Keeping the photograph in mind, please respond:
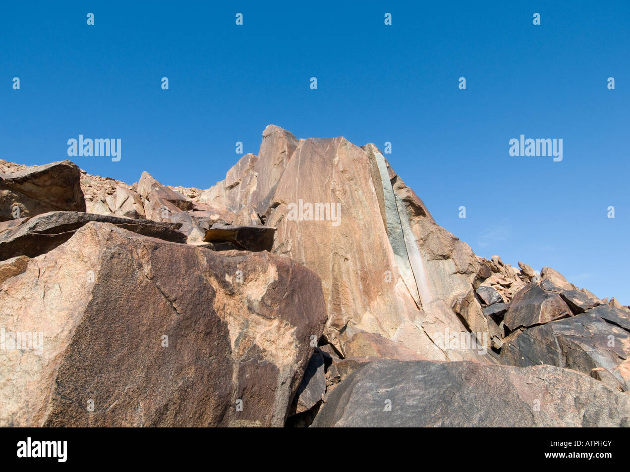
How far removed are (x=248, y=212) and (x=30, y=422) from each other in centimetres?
914

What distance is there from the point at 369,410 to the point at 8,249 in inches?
202

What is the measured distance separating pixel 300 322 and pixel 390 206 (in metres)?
6.37

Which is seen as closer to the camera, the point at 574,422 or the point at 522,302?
the point at 574,422

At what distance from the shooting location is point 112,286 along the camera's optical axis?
369 cm

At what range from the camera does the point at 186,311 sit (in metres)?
4.15

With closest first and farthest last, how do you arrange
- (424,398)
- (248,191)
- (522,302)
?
(424,398), (522,302), (248,191)

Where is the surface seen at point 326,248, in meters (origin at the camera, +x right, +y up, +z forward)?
(0.28, -0.30, 9.65)

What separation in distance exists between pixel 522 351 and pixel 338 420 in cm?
814

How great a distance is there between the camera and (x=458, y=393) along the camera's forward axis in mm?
4644

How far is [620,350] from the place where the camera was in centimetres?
1035

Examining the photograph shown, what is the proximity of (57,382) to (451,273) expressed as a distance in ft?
32.4

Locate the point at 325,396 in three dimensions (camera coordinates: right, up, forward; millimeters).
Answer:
(147, -2250, 5852)

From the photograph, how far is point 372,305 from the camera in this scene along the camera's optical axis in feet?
31.1

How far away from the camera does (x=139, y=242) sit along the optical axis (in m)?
3.96

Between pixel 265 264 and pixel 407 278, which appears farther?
pixel 407 278

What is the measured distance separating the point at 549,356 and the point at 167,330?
10.1 metres

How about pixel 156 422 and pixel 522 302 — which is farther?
pixel 522 302

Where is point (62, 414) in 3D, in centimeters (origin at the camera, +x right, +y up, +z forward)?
(-194, -138, 322)

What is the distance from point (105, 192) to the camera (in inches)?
686

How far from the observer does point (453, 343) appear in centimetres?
965

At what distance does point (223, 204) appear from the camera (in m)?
19.8

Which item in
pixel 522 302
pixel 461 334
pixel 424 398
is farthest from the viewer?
pixel 522 302
